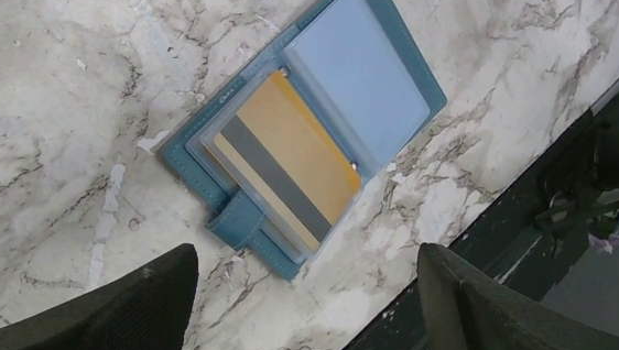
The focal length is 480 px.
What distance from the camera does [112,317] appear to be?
90 mm

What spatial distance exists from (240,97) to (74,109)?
7.4cm

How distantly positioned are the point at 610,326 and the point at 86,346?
1.947 feet

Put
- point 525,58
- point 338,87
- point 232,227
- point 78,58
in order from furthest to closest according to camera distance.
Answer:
point 525,58 → point 338,87 → point 232,227 → point 78,58

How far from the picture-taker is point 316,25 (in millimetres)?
258

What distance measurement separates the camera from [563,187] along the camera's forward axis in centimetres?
41.9

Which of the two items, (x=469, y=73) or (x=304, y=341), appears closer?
(x=304, y=341)

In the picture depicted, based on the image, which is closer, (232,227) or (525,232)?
(232,227)

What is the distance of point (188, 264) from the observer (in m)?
0.14

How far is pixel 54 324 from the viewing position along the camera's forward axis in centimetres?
8.4

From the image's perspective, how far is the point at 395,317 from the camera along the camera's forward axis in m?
0.33

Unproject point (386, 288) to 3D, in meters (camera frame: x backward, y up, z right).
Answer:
(-0.323, -0.078, 0.053)

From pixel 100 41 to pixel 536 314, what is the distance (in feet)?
0.66

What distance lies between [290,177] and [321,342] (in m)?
0.11

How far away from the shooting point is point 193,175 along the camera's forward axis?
0.772ft

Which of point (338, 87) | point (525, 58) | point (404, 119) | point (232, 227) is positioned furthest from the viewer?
point (525, 58)

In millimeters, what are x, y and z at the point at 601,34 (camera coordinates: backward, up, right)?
(-444, 134, 278)

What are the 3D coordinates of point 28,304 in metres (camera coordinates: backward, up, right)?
(-0.207, -0.056, -0.121)

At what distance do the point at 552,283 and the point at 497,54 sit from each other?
22.4 cm

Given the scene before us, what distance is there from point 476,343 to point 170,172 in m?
0.18

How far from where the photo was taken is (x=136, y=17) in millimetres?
220

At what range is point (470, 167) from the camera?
1.178 feet

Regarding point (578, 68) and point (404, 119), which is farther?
point (578, 68)
